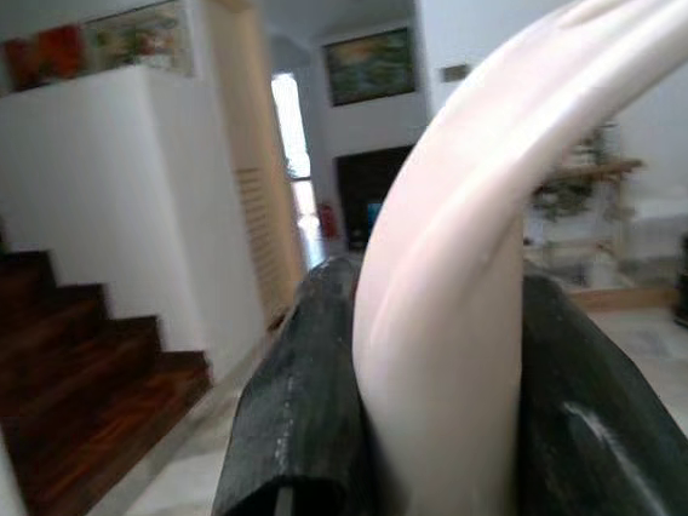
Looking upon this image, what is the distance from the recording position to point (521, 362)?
0.202 ft

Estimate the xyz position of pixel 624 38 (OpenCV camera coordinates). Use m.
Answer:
(0.039, -0.031, 0.067)

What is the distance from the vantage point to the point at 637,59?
68 mm

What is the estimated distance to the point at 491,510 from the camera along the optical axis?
0.063m

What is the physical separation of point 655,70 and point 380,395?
0.059 meters

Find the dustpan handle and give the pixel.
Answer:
[469,250]

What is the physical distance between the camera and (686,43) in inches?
2.65

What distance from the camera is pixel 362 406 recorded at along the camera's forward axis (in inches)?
2.44

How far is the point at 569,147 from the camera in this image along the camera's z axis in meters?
0.073

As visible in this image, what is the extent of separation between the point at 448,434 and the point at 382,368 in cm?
1.1

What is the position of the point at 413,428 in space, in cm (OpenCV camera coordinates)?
(0.8, 2.0, 5.8)

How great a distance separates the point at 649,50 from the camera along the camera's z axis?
0.220 feet

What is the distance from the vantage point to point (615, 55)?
0.223 feet
